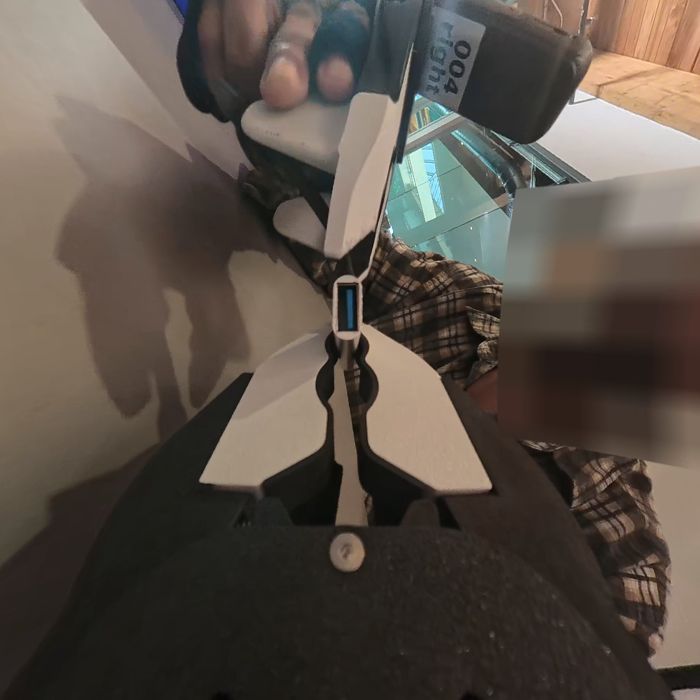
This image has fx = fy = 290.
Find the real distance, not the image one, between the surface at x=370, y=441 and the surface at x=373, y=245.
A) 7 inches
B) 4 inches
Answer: B
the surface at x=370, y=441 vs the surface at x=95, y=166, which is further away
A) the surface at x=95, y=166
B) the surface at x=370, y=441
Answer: A
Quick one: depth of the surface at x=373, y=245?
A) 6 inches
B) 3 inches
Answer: A
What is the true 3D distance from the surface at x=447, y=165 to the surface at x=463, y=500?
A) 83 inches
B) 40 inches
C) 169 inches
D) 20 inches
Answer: C
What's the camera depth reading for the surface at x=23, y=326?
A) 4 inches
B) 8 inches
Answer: A
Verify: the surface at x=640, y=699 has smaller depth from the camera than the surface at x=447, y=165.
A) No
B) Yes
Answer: B
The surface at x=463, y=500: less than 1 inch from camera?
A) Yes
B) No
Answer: B
